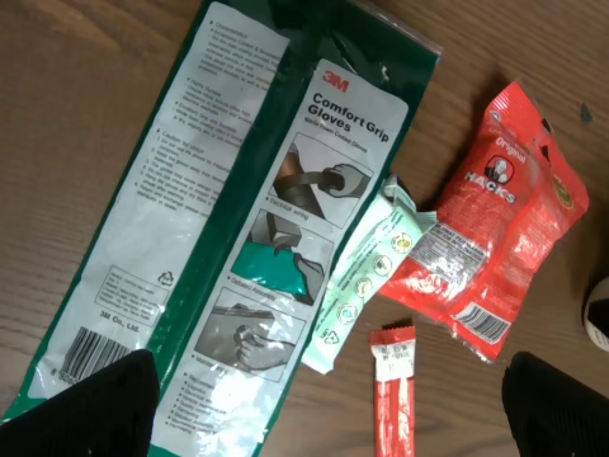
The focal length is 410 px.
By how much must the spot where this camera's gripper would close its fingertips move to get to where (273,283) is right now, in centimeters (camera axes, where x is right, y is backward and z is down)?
(-2.1, -13.5, -0.3)

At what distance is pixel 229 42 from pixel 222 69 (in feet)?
0.051

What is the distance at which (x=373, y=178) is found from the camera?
0.784 ft

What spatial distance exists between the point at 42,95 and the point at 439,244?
0.799 feet

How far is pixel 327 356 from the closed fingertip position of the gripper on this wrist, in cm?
17.1

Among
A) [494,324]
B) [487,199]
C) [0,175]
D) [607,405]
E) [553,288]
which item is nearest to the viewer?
[607,405]

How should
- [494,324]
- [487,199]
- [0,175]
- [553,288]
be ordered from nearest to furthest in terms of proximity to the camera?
1. [0,175]
2. [487,199]
3. [494,324]
4. [553,288]

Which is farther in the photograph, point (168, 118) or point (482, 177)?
point (482, 177)

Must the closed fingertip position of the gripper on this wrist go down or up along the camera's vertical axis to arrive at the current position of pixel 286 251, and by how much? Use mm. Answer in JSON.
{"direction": "up", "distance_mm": 21}

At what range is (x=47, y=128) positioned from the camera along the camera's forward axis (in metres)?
0.230

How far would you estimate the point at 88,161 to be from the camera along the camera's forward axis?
9.28 inches

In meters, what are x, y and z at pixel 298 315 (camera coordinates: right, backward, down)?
(-0.003, -0.234, 0.049)

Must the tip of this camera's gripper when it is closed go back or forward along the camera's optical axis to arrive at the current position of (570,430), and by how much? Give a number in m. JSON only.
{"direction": "back", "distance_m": 0.027}

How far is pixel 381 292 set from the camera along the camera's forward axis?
27.4 cm

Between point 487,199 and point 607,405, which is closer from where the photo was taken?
point 607,405

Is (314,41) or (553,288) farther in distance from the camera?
(553,288)

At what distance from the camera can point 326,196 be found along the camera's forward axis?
232mm

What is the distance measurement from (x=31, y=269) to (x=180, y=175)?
0.319 ft

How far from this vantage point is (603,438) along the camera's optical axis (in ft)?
0.197

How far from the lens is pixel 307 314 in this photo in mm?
235

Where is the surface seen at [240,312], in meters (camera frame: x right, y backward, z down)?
(-0.035, -0.230, 0.047)

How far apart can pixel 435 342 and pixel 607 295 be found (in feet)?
0.476

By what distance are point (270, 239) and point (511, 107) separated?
7.16 inches

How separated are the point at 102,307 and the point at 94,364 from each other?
0.032m

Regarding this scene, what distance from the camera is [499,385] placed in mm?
316

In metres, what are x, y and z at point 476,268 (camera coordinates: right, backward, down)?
(0.111, -0.259, 0.026)

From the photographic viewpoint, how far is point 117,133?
238 millimetres
